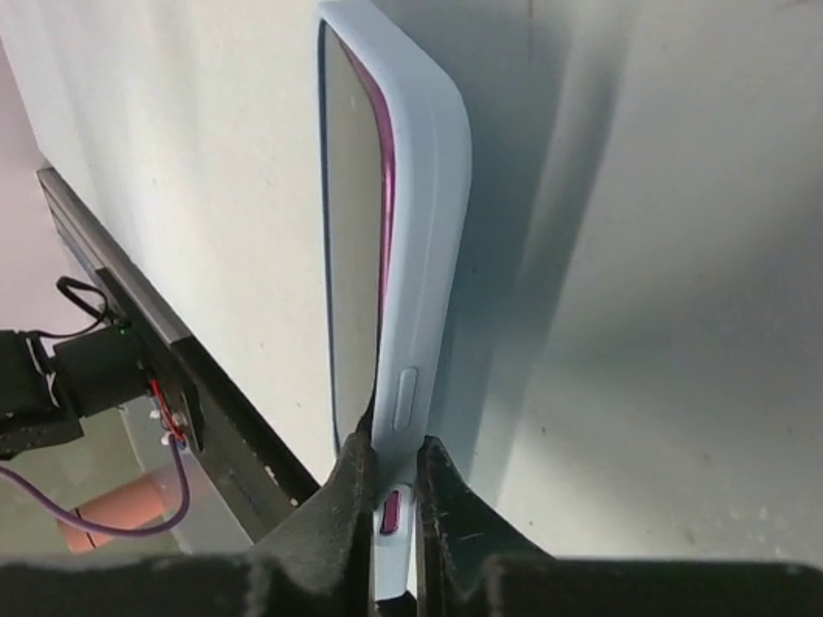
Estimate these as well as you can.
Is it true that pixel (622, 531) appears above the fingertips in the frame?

no

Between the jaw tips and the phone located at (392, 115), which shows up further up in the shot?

the phone located at (392, 115)

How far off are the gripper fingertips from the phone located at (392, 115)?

7.8 cm

